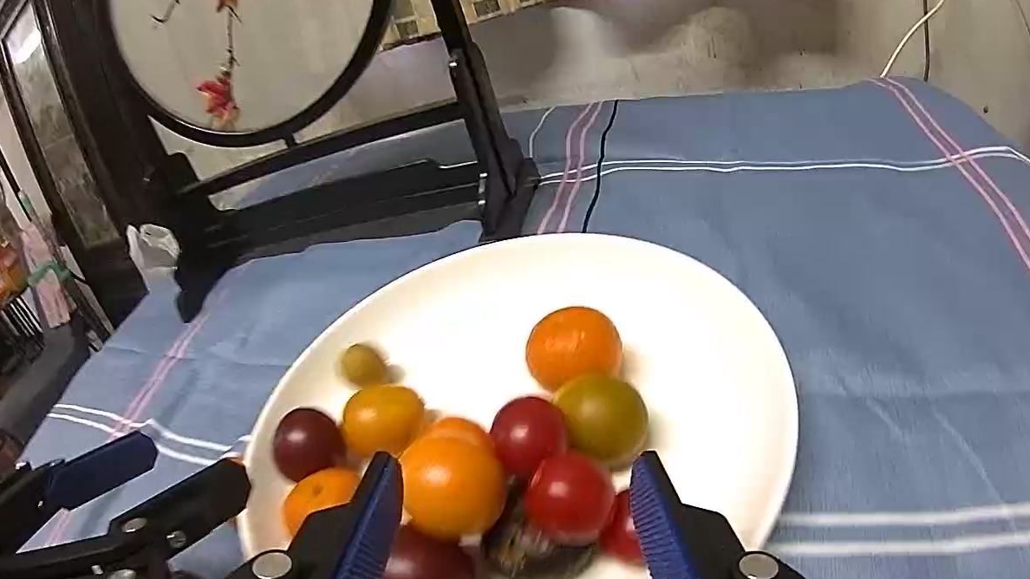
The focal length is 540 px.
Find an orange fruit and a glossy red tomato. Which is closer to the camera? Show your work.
Orange fruit: at (570, 342), depth ≈ 23.6 cm
Glossy red tomato: at (570, 495), depth ≈ 16.3 cm
Compare the depths: 16.3 < 23.6
Answer: glossy red tomato
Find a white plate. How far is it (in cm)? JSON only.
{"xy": [710, 369], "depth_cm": 23.6}
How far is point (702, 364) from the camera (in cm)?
24.1
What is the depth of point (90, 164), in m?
1.138
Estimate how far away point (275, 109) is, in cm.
38.5
